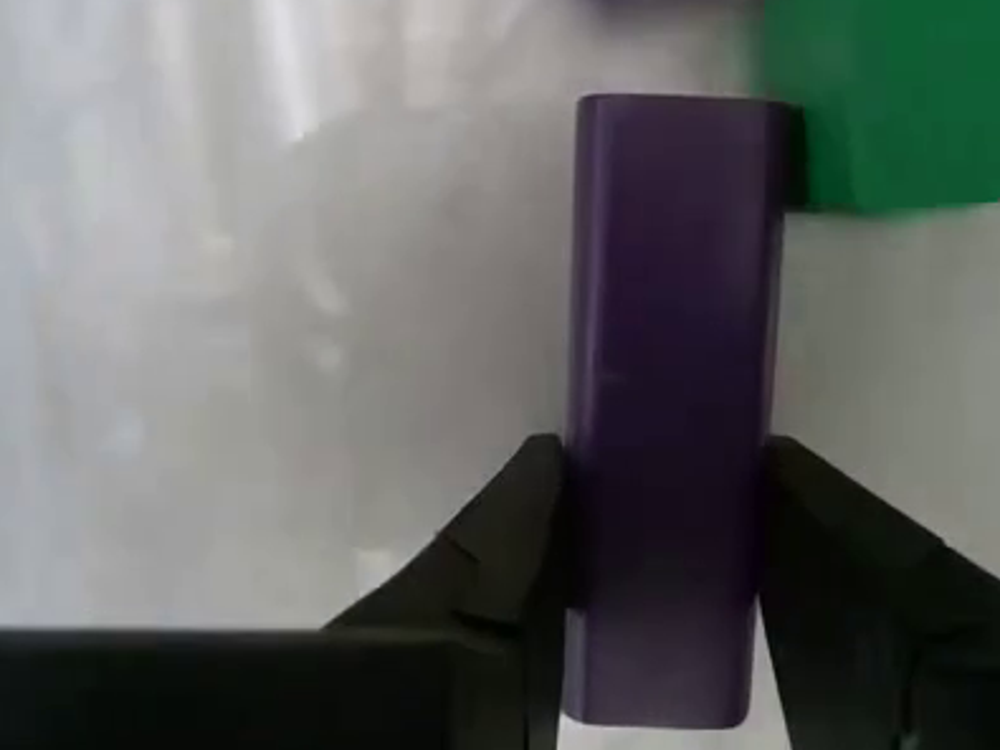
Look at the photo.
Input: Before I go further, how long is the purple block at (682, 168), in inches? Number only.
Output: 2.6
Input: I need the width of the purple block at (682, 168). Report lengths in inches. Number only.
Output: 0.8
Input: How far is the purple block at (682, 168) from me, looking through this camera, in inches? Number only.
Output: 3.3
